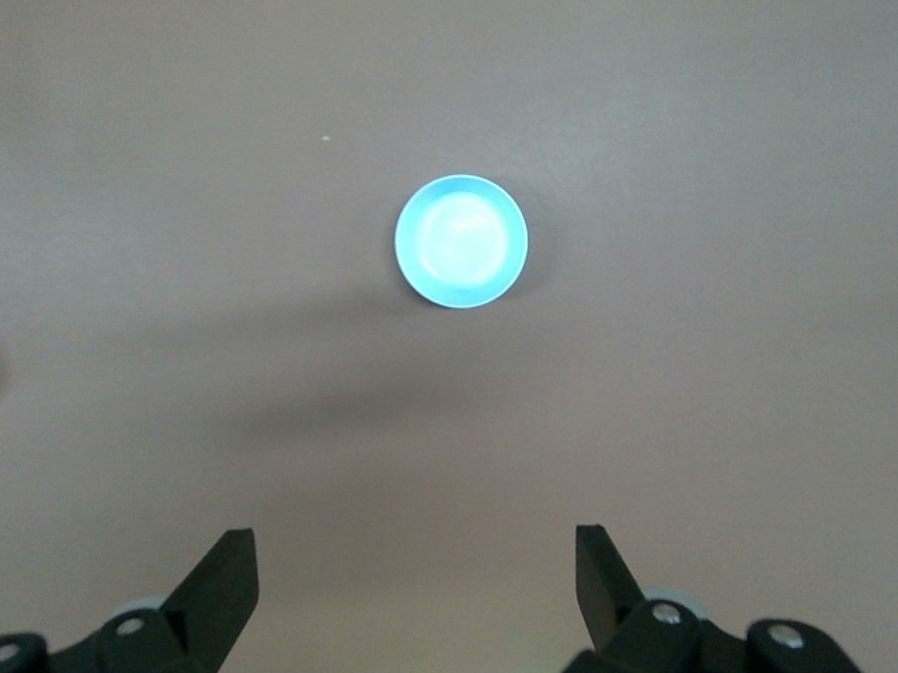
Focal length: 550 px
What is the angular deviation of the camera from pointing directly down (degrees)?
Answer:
12
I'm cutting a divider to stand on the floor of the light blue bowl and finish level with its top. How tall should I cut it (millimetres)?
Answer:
17
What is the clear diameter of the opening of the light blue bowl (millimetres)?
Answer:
114
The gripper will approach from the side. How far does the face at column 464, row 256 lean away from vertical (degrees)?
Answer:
89
